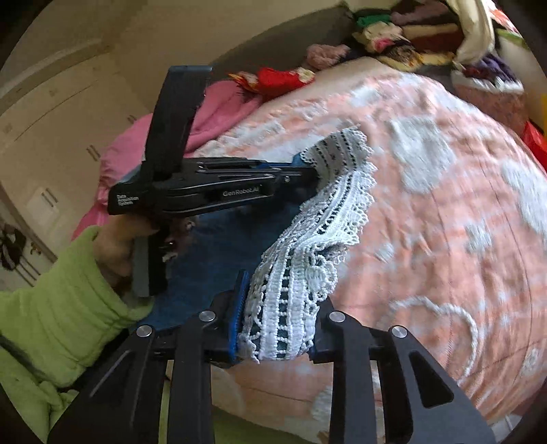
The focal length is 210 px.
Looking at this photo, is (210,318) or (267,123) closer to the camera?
(210,318)

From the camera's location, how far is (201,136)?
0.813 metres

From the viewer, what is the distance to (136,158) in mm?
600

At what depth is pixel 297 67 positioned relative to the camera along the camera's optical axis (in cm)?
152.2

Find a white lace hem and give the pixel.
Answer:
(317, 218)

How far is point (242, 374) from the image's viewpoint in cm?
15.3

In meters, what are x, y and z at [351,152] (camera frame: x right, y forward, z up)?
(0.067, 0.157, 0.060)

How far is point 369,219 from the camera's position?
185mm

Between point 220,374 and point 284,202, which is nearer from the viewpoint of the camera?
point 220,374

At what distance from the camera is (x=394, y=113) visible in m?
0.288

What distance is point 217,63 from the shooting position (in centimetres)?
170.2

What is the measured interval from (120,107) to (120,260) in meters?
3.038

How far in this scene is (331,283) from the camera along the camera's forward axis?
8.6cm

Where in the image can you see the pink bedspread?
(444, 204)

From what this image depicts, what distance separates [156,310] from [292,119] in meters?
0.515

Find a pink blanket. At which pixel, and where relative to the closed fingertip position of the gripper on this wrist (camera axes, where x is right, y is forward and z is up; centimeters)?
(218, 113), offset (-26.3, 79.9, 60.1)

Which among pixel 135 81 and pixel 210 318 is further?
pixel 135 81

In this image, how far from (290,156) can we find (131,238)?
0.293 m

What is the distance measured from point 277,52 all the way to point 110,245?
2.137m

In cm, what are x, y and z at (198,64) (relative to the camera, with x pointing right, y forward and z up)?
(-84.4, 180.7, 188.4)

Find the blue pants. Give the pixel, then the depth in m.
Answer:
[218, 259], 0.239 m
